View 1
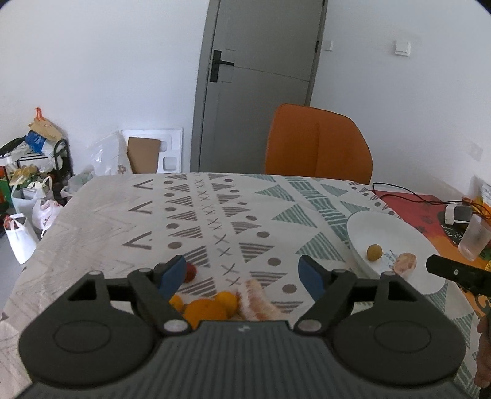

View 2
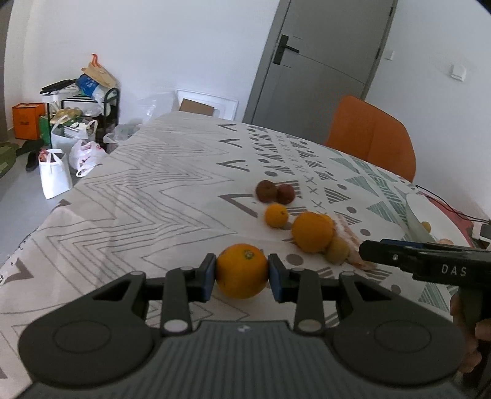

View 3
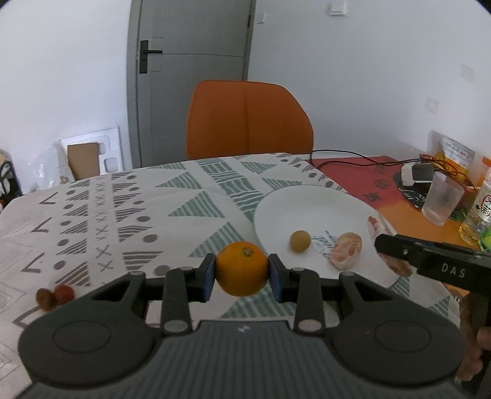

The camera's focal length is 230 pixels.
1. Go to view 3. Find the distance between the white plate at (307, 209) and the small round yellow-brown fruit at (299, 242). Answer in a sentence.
Measured point to point, the white plate at (307, 209) and the small round yellow-brown fruit at (299, 242) are 8.1 centimetres apart.
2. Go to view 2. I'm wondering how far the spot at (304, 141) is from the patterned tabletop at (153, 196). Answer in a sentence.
The direct distance between the patterned tabletop at (153, 196) and the spot at (304, 141) works out to 39.4 centimetres.
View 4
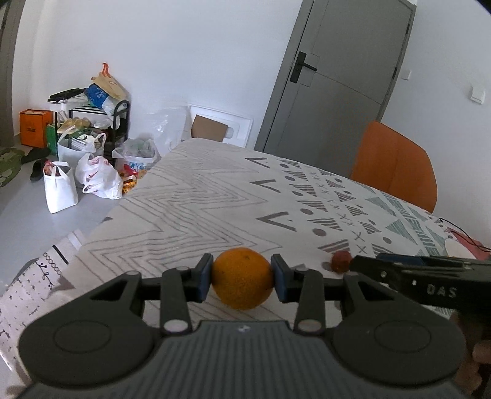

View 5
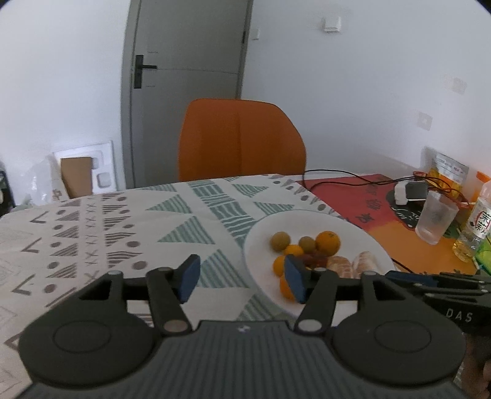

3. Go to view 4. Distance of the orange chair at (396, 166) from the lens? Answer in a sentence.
From the lens, the orange chair at (396, 166) is about 72.8 centimetres away.
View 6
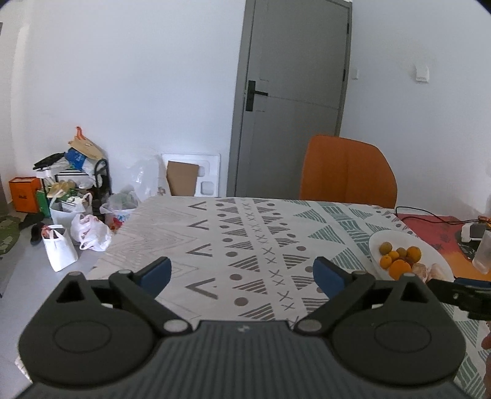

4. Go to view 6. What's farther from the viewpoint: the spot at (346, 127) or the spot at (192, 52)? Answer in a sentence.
When the spot at (346, 127) and the spot at (192, 52) are compared by camera distance, the farther is the spot at (346, 127).
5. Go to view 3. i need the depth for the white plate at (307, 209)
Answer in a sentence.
From where the picture was taken, the white plate at (307, 209) is about 33.1 centimetres away.
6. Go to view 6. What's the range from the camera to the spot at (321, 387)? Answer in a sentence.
Looking through the camera, the spot at (321, 387) is about 3.6 centimetres away.
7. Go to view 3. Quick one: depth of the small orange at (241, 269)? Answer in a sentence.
The camera sees the small orange at (241, 269) at a depth of 12.7 centimetres.
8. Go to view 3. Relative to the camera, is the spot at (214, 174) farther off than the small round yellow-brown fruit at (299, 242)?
Yep
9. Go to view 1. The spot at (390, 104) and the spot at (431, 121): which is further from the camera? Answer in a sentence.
From the camera's viewpoint, the farther of the spot at (390, 104) and the spot at (431, 121) is the spot at (390, 104).
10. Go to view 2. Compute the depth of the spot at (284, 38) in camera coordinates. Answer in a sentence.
The depth of the spot at (284, 38) is 126.8 centimetres.
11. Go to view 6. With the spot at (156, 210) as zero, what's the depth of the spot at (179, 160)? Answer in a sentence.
The distance from the camera to the spot at (179, 160) exceeds that to the spot at (156, 210) by 118.9 centimetres.
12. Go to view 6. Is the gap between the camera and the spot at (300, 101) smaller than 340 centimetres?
Yep
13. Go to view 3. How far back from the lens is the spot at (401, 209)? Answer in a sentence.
The estimated depth of the spot at (401, 209) from the camera is 41.1 centimetres.
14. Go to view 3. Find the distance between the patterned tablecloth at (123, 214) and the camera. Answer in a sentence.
The distance from the camera to the patterned tablecloth at (123, 214) is 29.7 centimetres.
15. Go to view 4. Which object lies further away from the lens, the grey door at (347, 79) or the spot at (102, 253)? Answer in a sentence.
Between the grey door at (347, 79) and the spot at (102, 253), the greater distance from the camera belongs to the grey door at (347, 79).
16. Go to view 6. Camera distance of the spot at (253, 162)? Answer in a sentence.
Looking through the camera, the spot at (253, 162) is about 176.6 centimetres away.
